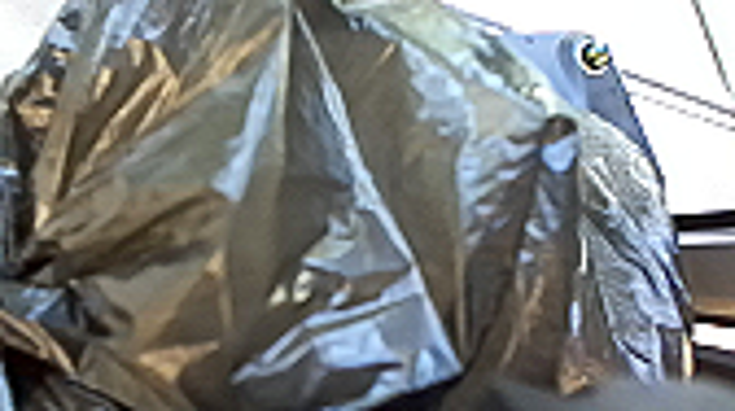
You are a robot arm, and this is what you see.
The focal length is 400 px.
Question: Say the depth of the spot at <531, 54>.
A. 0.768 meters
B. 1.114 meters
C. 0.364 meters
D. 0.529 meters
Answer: D

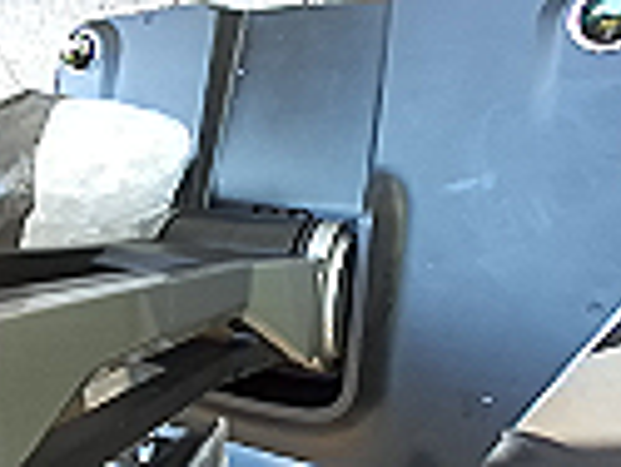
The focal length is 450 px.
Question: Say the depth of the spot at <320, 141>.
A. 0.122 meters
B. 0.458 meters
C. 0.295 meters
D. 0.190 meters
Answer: B

